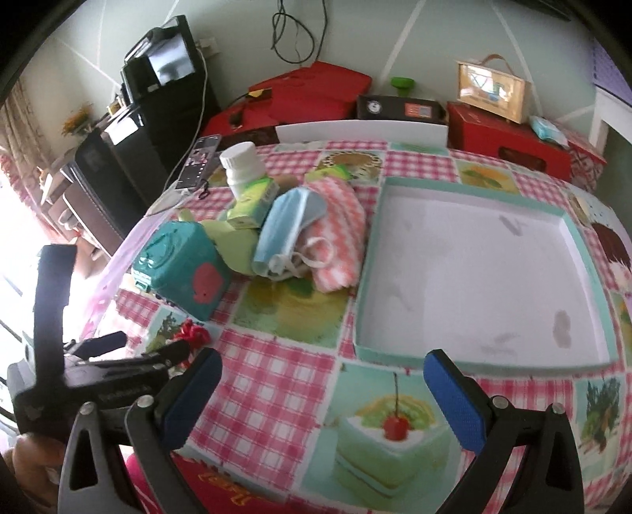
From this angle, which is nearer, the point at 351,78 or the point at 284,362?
the point at 284,362

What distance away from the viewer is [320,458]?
0.146m

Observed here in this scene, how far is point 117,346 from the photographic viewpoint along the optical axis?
0.610 ft

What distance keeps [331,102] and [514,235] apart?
0.452 metres

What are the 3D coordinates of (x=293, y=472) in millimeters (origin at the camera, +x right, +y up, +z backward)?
(-20, -147, -141)

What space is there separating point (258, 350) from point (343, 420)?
0.101 metres

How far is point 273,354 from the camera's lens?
0.696 feet

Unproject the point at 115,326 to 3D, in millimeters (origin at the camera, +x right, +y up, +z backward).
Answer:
(-313, -74, -266)

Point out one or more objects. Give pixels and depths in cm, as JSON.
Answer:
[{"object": "blue face mask", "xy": [284, 229], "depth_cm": 23.0}, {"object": "white bottle", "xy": [241, 166], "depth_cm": 28.3}, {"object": "pink checked cloth", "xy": [340, 245], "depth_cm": 21.5}, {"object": "teal plastic toy case", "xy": [182, 265], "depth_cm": 19.4}]

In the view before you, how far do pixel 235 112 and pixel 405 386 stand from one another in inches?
30.77

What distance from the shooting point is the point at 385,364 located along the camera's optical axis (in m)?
0.181

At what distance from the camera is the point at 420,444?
13.9 centimetres

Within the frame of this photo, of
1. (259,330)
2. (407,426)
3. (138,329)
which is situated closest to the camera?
(407,426)

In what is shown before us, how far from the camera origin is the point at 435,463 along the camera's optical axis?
0.126m

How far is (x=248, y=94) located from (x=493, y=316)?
90.7 cm

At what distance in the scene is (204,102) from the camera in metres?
0.567

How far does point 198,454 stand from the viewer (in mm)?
152
